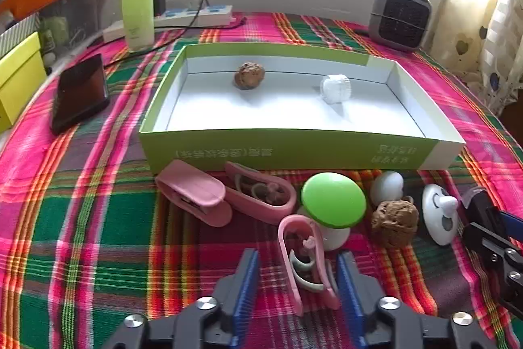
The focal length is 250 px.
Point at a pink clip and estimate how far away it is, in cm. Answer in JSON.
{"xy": [300, 225], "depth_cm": 12.5}
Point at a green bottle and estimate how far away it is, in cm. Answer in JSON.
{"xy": [143, 4], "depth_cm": 21.8}
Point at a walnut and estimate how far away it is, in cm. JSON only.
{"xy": [251, 73], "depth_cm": 20.0}
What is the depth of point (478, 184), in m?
0.197
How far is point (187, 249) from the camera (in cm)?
12.4
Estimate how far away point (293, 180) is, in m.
0.163
